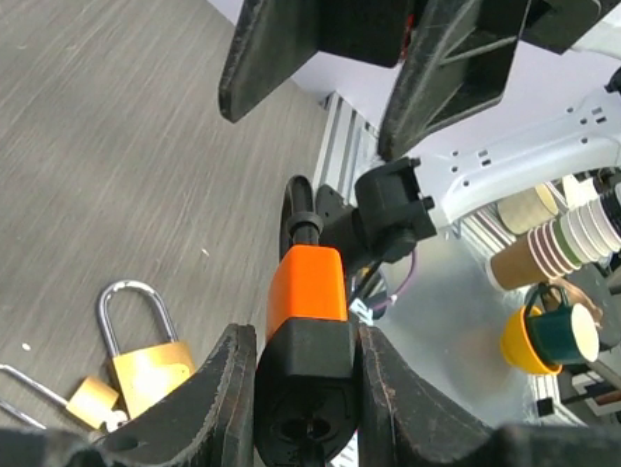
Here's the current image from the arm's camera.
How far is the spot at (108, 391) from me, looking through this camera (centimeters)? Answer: Close to 37.7 centimeters.
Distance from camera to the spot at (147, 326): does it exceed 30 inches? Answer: No
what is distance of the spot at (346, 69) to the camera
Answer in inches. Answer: The depth is 32.3 inches.
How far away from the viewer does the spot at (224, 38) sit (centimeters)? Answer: 70.5 centimeters.
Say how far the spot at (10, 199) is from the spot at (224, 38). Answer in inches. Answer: They're about 15.2 inches apart.
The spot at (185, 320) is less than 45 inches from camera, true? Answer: Yes
